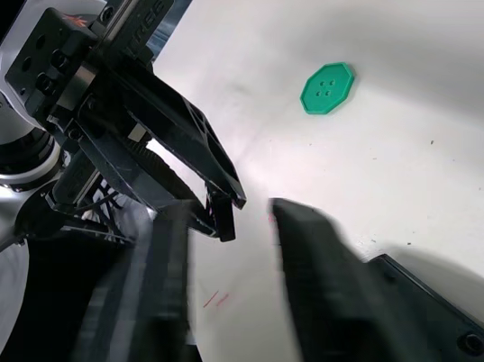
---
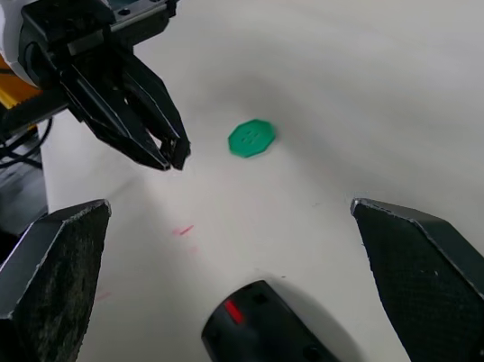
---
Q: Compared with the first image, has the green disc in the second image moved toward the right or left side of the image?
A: Left.
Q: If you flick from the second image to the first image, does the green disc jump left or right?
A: Right.
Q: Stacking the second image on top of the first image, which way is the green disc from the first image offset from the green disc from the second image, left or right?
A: Right.
